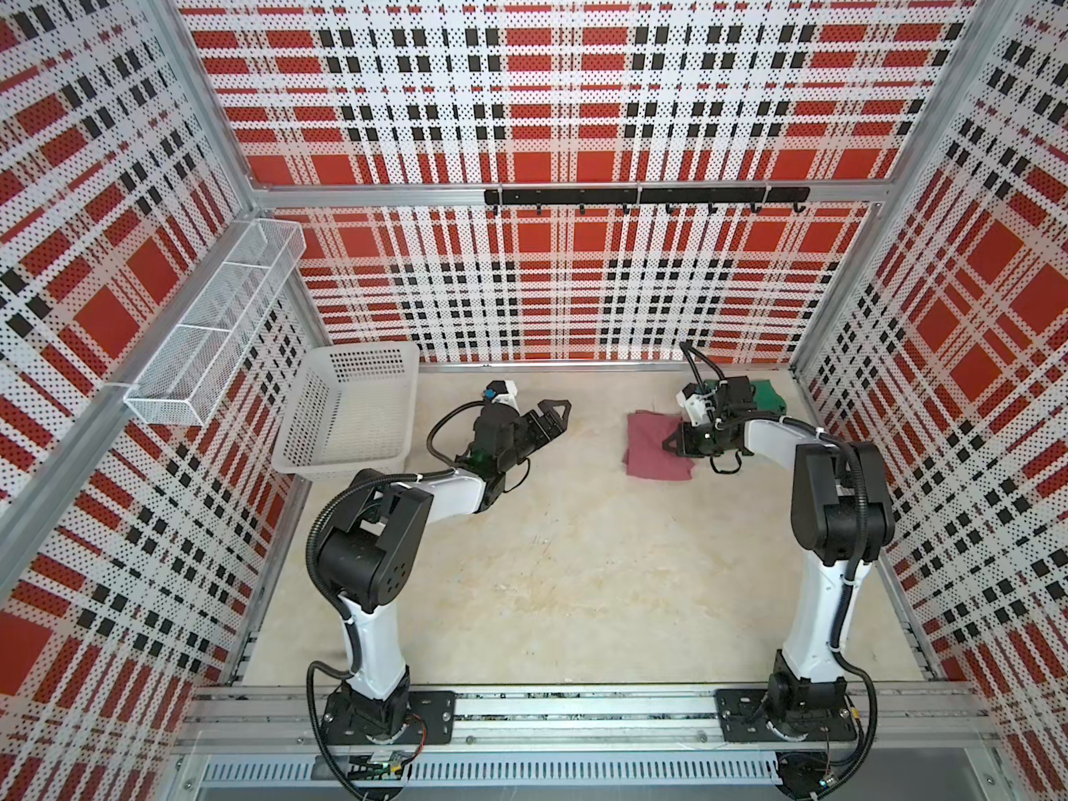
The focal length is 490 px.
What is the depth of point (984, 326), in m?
0.749
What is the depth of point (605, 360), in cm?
129.6
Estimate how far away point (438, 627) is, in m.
0.843
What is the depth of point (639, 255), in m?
1.051
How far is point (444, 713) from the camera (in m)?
0.752
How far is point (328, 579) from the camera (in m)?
0.523
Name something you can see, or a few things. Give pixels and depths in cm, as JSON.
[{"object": "aluminium base rail", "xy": [291, 717], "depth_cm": 76.4}, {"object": "white plastic laundry basket", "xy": [351, 407], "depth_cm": 115.9}]
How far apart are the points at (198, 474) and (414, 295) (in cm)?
55.8
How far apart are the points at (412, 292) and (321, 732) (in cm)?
84.7
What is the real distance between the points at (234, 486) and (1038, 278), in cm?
129.2
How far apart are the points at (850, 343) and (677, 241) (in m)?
0.450
